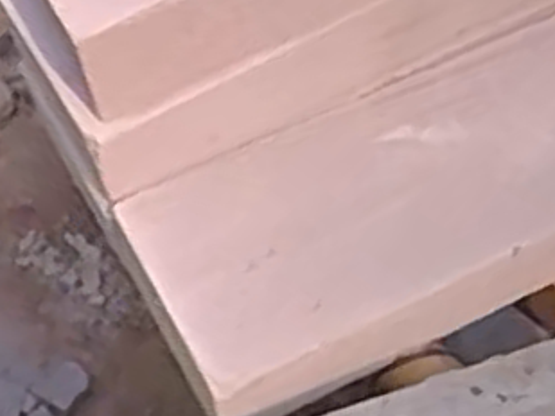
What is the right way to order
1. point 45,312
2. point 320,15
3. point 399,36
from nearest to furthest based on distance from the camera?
point 320,15 < point 399,36 < point 45,312

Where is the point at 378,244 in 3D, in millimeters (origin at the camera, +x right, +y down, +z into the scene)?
(80, 29, 961)

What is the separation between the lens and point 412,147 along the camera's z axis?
39.00 inches

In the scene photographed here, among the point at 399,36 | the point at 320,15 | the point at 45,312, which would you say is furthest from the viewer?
the point at 45,312

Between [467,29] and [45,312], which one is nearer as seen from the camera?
[467,29]

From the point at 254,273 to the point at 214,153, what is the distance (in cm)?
11.6

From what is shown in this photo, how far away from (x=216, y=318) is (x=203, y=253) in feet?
0.184

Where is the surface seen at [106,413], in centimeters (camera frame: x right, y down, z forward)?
(-36.3, 43.8, 257.1)

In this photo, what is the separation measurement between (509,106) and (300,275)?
238 millimetres

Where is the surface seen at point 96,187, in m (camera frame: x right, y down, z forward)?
(-0.146, -0.016, 0.978)

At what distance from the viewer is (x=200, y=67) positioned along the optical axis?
91.6 cm

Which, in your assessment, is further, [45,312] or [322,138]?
[45,312]

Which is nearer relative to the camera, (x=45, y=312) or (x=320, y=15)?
(x=320, y=15)

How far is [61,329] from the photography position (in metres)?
2.723

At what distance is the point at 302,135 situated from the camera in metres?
1.008

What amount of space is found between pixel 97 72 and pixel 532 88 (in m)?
0.372

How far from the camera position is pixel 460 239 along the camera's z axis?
37.70 inches

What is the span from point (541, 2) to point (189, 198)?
355 mm

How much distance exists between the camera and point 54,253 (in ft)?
9.323

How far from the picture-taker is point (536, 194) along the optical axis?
3.200 ft

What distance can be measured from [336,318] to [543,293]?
8.29 inches

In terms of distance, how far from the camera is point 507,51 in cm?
103.2

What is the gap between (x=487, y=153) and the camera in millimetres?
997
